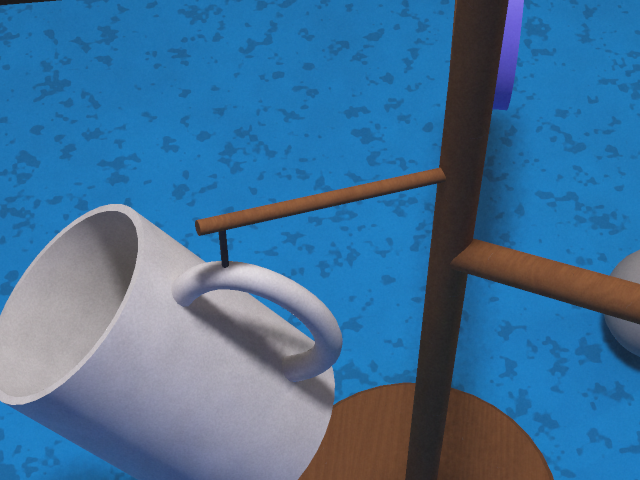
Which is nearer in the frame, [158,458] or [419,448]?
[158,458]

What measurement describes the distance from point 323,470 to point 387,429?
41 mm

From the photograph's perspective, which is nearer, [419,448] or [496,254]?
[496,254]

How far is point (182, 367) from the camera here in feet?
1.49

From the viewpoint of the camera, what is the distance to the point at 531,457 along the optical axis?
0.67m

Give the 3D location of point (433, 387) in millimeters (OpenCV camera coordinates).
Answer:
(48, 63, 556)

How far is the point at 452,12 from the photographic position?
89.6 cm

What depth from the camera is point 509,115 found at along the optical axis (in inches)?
32.96

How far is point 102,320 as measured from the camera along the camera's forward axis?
0.52 meters

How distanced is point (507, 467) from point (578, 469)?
42 millimetres

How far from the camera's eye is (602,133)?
82.8cm

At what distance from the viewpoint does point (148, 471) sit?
0.48m

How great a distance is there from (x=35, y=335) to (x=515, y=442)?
0.28 m

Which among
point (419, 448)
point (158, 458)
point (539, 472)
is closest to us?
point (158, 458)

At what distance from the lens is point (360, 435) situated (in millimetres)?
679

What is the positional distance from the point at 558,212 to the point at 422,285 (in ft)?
0.33

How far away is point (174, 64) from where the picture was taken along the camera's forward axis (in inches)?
34.07

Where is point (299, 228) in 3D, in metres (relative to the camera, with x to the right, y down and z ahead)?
(-0.012, -0.007, 0.781)

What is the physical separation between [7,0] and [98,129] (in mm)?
424

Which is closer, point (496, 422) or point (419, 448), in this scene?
point (419, 448)

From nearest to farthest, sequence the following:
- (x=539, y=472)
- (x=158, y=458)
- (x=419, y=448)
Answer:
(x=158, y=458), (x=419, y=448), (x=539, y=472)

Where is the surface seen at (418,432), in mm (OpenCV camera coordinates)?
(44, 87, 590)

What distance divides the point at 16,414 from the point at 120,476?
70mm
